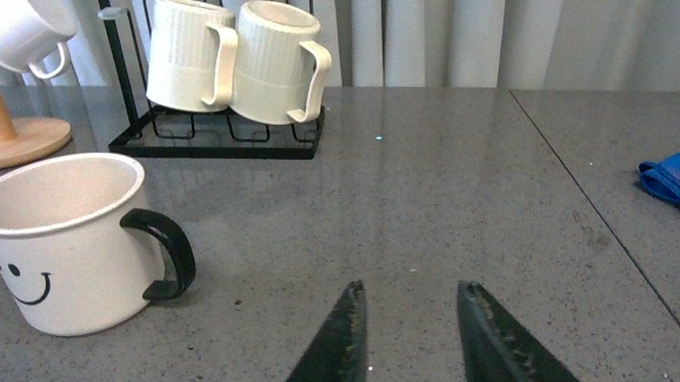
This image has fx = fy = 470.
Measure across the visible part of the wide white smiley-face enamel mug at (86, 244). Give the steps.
True size ≈ 12.2 cm
Edge pixels: (45, 161), (124, 321)
Size in pixels = √((124 - 45)² + (321 - 161)²) = 178 px
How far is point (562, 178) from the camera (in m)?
0.472
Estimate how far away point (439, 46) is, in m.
0.734
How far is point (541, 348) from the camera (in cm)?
7.5
